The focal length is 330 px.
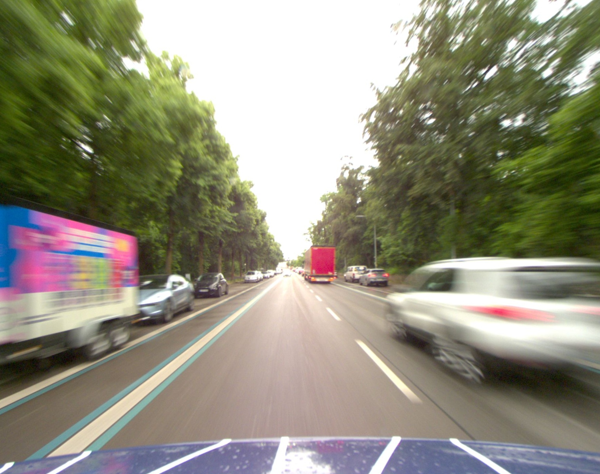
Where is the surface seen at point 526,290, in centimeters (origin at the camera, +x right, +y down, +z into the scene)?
(226, 55, 337)

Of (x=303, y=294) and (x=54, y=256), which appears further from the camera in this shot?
(x=303, y=294)

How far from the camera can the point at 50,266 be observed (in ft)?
16.6

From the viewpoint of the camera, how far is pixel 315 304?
14625 millimetres

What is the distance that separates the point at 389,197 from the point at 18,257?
2442 cm

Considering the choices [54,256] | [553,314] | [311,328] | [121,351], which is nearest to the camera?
[553,314]

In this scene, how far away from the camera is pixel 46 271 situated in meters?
4.96

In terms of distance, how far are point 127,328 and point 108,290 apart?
1.01 metres

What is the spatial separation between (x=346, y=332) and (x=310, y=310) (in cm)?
471

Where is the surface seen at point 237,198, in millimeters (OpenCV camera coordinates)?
(-7231, -4356, 38066)

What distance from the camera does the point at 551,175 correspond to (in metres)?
11.9

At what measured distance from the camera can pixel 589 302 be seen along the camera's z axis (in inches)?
119

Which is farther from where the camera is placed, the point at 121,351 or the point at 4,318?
the point at 121,351

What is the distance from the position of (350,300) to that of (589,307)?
14.1 m

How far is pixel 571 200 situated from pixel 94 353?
16196 millimetres

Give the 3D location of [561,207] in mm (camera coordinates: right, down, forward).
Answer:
(10099, -1088, 13514)

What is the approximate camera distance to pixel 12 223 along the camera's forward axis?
4404 millimetres

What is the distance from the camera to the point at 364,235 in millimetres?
45513

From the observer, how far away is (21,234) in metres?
4.59

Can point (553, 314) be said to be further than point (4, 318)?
No

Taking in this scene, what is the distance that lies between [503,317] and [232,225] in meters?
33.1

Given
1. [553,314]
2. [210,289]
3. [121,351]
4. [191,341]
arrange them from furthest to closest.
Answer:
[210,289], [191,341], [121,351], [553,314]

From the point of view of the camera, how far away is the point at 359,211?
4593cm
